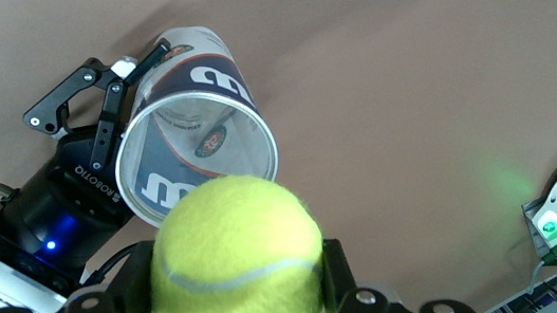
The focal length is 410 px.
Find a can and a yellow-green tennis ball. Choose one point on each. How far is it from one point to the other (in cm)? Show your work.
Can: pixel (163, 163), depth ~ 25.4 cm
Yellow-green tennis ball: pixel (236, 267), depth ~ 12.7 cm
Offset in the image plane ~ 5.6 cm
Depth offset = 25.4 - 12.7 = 12.7 cm
Total distance = sqrt(offset in the image plane**2 + depth offset**2) = sqrt(5.6**2 + 12.7**2) = 13.9 cm
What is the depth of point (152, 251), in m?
0.145
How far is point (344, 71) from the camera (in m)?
0.428
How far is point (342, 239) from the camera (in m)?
0.535
